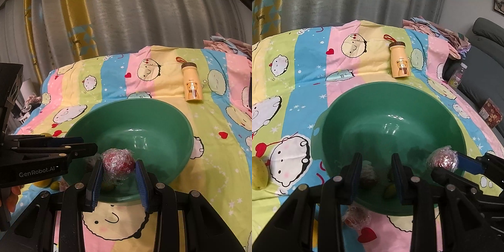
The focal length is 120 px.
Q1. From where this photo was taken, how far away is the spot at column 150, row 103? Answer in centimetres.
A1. roughly 23.1 centimeters

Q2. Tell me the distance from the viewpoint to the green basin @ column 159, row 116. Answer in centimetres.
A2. roughly 22.9 centimeters

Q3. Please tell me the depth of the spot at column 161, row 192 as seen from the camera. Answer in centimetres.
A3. roughly 6.9 centimeters

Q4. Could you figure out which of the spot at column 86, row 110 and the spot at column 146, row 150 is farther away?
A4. the spot at column 86, row 110

